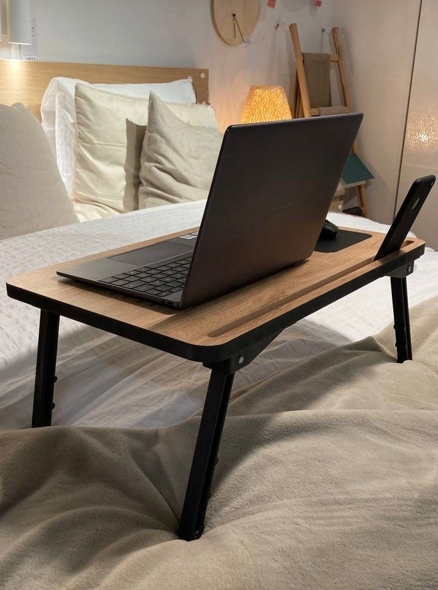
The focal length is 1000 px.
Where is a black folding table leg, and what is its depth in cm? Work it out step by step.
Pixel: (205, 456)
Endpoints: (187, 540), (221, 373)
Apparent size = √((221 − 187)² + (540 − 373)²) = 170 px
Real size ≈ 22.3 cm
Distance = focal length × real size ÷ apparent size = 1000 × 22.3 ÷ 170 = 131.2 cm
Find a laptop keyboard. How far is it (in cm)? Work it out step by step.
Pixel: (153, 278)
Endpoints: (100, 282), (187, 272)
Apparent size = √((187 − 100)² + (282 − 272)²) = 88 px
Real size ≈ 13.0 cm
Distance = focal length × real size ÷ apparent size = 1000 × 13.0 ÷ 88 = 147.7 cm
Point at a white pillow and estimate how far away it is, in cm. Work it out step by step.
Pixel: (67, 113)
Endpoints: (45, 130), (190, 78)
Apparent size = √((190 − 45)² + (130 − 78)²) = 154 px
Real size ≈ 45.3 cm
Distance = focal length × real size ÷ apparent size = 1000 × 45.3 ÷ 154 = 294.2 cm
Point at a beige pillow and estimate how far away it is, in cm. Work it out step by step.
Pixel: (114, 149)
Endpoints: (78, 216), (142, 99)
Apparent size = √((142 − 78)² + (216 − 99)²) = 133 px
Real size ≈ 38.9 cm
Distance = focal length × real size ÷ apparent size = 1000 × 38.9 ÷ 133 = 292.5 cm
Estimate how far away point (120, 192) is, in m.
2.94
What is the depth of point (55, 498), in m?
1.32
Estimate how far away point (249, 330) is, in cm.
131.9
